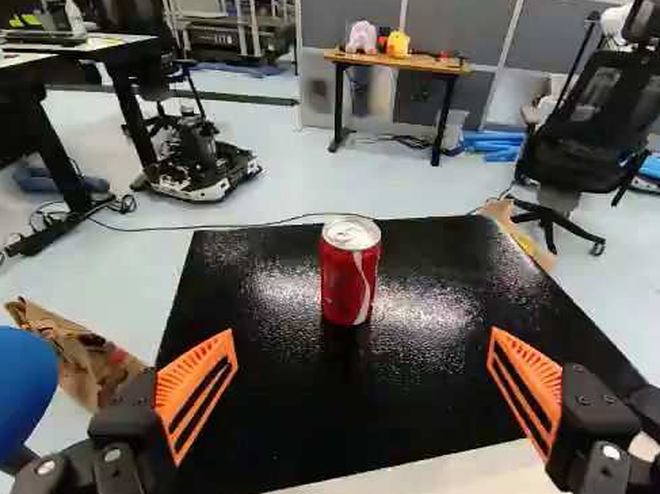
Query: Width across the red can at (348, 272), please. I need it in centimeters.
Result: 5.6 centimeters.
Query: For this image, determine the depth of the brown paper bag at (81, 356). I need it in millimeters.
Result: 891 millimeters.
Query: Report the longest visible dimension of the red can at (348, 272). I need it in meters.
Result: 0.117 meters.
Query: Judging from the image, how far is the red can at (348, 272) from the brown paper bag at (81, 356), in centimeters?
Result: 100.1 centimeters.
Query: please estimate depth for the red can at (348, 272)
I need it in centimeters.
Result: 29.6 centimeters.
